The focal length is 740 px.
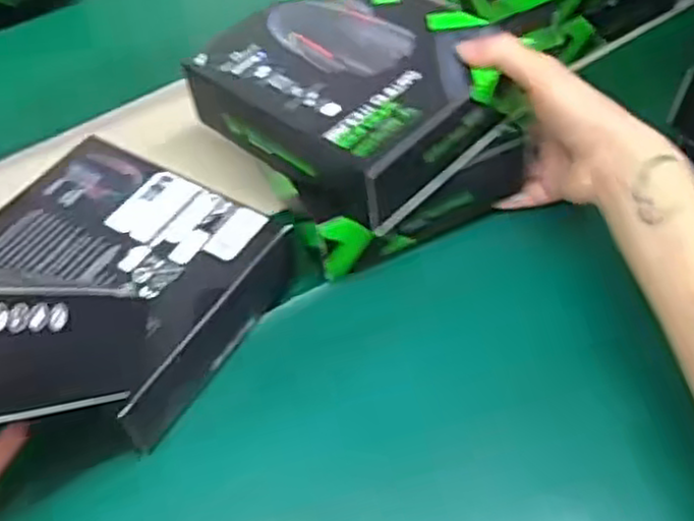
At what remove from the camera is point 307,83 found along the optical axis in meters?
0.47

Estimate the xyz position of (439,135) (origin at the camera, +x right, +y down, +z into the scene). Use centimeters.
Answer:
(5.5, -7.6, 44.4)

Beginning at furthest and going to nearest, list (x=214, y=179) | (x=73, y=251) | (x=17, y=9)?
(x=17, y=9), (x=214, y=179), (x=73, y=251)

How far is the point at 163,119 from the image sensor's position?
0.59 metres

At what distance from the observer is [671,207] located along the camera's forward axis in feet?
1.37

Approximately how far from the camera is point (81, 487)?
1.347 ft

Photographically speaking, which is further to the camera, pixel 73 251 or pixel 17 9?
pixel 17 9

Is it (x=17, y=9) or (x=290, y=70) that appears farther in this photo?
(x=17, y=9)

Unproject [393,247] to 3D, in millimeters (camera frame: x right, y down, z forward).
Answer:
(30, -10, 505)

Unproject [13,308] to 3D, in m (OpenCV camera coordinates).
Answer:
(-0.139, 0.020, 0.303)

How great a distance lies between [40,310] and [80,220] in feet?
0.58

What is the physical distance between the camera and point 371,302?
534 mm

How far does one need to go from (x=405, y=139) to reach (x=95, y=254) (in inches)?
8.13

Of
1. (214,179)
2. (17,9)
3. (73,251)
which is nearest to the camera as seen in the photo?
(73,251)

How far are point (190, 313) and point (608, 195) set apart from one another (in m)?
0.26

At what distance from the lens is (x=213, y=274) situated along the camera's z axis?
1.472ft

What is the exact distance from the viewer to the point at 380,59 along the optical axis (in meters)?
0.48

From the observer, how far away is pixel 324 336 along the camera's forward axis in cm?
51.9

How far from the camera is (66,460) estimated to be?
41.1cm

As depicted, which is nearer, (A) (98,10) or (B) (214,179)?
(B) (214,179)

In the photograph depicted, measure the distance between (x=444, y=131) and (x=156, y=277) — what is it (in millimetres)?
197

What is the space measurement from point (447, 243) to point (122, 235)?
0.757 feet

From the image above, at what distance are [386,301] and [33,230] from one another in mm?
247
